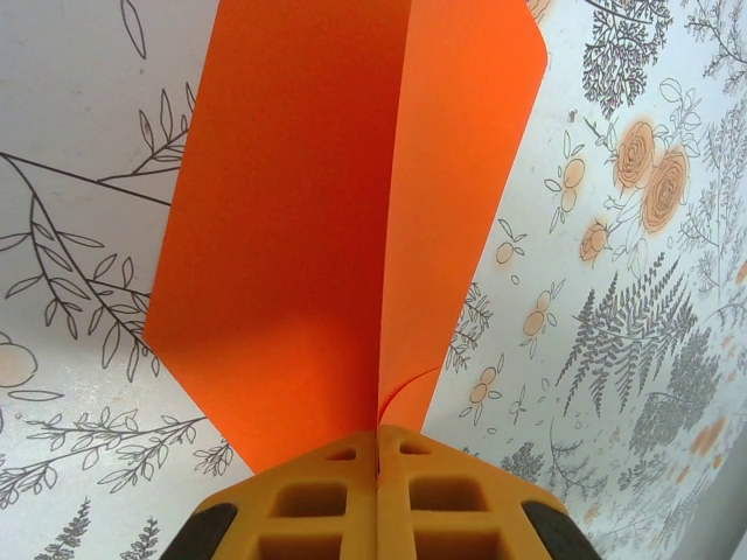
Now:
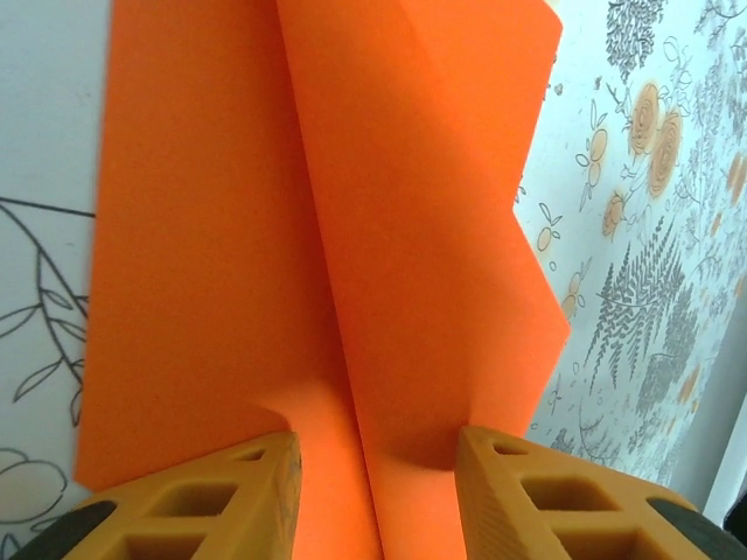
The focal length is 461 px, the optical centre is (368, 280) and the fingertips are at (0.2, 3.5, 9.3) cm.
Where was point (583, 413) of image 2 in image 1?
[555, 432]
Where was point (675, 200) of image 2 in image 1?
[681, 238]
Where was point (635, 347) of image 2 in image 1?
[627, 379]
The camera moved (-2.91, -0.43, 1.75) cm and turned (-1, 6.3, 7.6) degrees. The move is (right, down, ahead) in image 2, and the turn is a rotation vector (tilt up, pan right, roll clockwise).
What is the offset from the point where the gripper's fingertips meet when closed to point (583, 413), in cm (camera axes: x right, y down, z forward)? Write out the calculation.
In image 1: (555, 432)
Lens distortion: small
With the camera's turn undone = (555, 432) rotated by (1, -6.3, -7.6) degrees = (514, 396)
Disparity in x = 514 - 583 = -69 px
Pixels from centre = 514 - 368 = 146 px
Depth = (focal length * move right - pixels from centre * move ahead) / disparity = (461 * (-2.91) - 146 * 1.75) / (-69) = (-1341.51 - 255.5) / (-69) = -1597.01 / (-69) = 23.1 cm
Right of the camera = (x - centre x) * depth / focal length = (583 - 368) * 23.1 / 461 = 10.8 cm
Down from the camera = (y - centre y) * depth / focal length = (413 - 280) * 23.1 / 461 = 6.7 cm
Offset = (right, down, depth) - fingertips = (10.8, 6.7, 23.1) - (0.2, 3.5, 9.3) = (10.6, 3.2, 13.8) cm
Would closing now pinch that exact spot? no
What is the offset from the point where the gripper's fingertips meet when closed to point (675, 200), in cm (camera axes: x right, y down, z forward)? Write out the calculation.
In image 1: (681, 238)
Lens distortion: small
With the camera's turn undone = (681, 238) rotated by (1, -6.3, -7.6) degrees = (605, 197)
Disparity in x = 605 - 675 = -70 px
Pixels from centre = 605 - 368 = 237 px
Depth = (focal length * move right - pixels from centre * move ahead) / disparity = (461 * (-2.91) - 237 * 1.75) / (-70) = (-1341.51 - 414.75) / (-70) = -1756.26 / (-70) = 25.1 cm
Right of the camera: about 16.9 cm
Down from the camera: about -4.4 cm
Offset = (right, down, depth) - fingertips = (16.9, -4.4, 25.1) - (0.2, 3.5, 9.3) = (16.7, -7.9, 15.8) cm
Would closing now pinch that exact spot? no
